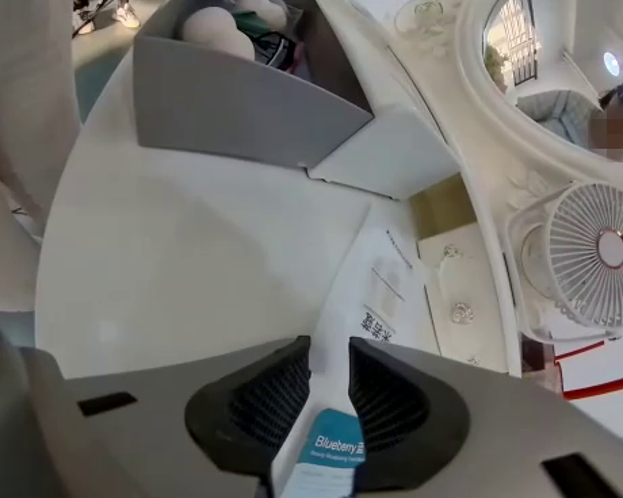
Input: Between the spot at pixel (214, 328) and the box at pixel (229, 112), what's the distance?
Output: 0.100 m.
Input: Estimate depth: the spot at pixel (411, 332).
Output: 0.179 m.
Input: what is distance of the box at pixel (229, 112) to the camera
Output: 0.081 m.
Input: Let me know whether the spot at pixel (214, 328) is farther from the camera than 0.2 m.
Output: No.
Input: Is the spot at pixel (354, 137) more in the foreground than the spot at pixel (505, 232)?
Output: Yes.
